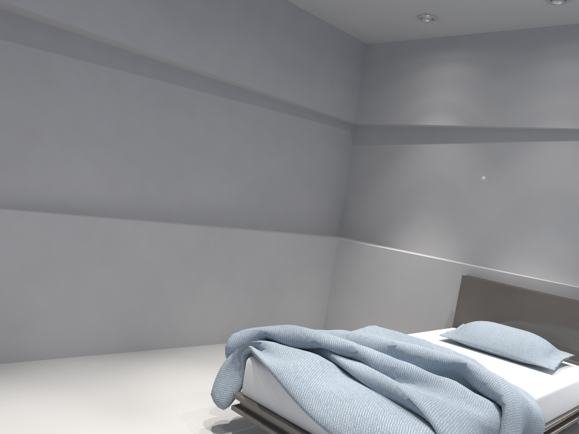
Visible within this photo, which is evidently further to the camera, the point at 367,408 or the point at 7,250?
the point at 7,250

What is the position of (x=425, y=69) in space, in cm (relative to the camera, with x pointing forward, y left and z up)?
(461, -118, 127)

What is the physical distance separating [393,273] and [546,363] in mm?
1568

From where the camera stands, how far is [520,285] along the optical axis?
12.8 ft

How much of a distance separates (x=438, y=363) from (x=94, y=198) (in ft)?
7.66

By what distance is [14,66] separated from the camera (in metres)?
3.06

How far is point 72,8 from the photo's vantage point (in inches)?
121

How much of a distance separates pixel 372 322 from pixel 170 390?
81.7 inches

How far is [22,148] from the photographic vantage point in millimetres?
3140

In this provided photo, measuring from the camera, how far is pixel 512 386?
2.33 metres

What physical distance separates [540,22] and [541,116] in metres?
0.68

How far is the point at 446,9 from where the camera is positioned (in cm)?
393

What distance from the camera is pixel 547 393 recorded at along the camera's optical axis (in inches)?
109

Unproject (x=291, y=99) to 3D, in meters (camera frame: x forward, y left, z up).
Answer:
(4.43, -0.02, 0.97)

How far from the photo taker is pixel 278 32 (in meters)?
4.22

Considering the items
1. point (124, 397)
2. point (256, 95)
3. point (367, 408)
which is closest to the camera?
point (367, 408)

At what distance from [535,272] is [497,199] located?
0.63 m

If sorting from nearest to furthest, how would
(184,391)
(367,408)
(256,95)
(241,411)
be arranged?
1. (367,408)
2. (241,411)
3. (184,391)
4. (256,95)

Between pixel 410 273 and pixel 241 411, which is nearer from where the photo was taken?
pixel 241 411

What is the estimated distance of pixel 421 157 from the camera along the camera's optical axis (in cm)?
468

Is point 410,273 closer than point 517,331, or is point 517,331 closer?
point 517,331

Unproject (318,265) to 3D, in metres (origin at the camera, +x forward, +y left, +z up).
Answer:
(4.79, -0.26, -0.44)

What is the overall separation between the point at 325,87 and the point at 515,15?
5.26 feet
